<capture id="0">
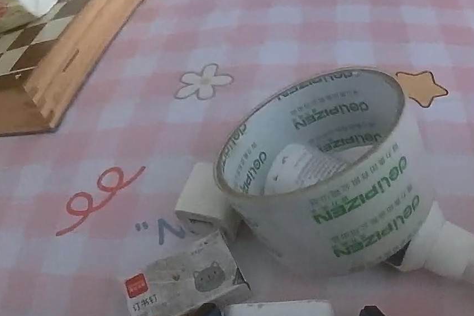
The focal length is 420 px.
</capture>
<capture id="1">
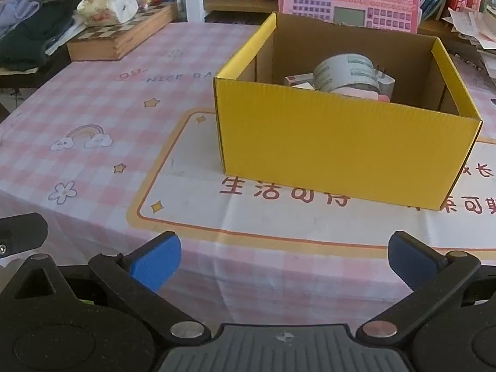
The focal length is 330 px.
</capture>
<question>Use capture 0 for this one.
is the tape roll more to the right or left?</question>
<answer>right</answer>
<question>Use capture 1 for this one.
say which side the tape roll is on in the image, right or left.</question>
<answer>right</answer>
